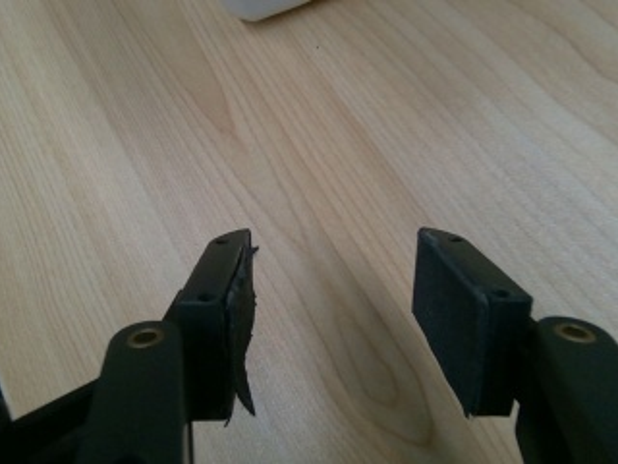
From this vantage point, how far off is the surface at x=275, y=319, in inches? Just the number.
5.2

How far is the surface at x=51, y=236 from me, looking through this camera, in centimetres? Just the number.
15.7

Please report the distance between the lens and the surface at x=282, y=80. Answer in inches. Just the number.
6.0

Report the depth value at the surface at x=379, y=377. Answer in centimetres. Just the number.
12.3

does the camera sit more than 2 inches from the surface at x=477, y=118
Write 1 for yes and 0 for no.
1

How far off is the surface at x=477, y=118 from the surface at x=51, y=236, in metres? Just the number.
0.159

